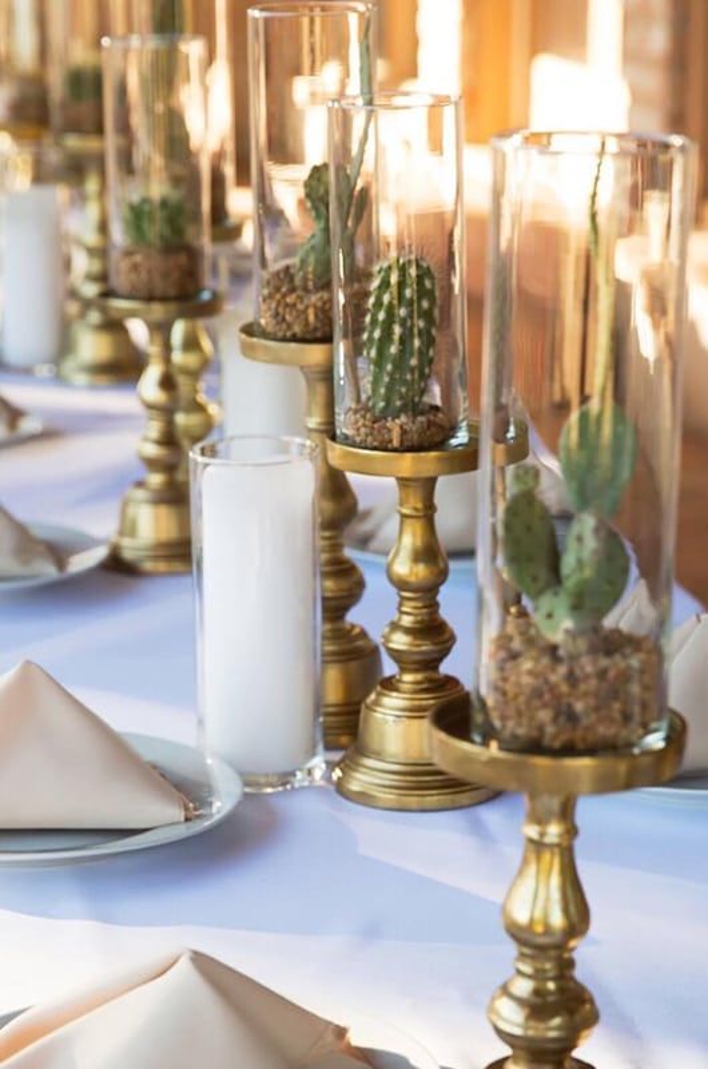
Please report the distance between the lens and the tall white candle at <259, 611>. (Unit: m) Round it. It's roughly 1.66 metres from the lens.
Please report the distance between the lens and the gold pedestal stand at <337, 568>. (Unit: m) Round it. It's roughly 1.79 metres from the lens.
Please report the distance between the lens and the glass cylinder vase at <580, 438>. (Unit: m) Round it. It's roughly 1.19 metres from the lens.
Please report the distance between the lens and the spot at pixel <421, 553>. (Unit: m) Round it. It's roughly 1.65 metres from the lens.
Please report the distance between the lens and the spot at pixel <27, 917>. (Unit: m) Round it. It's roughly 1.50 metres from the lens.
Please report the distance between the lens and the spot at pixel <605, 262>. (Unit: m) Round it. It's roughly 1.18 metres from the lens.
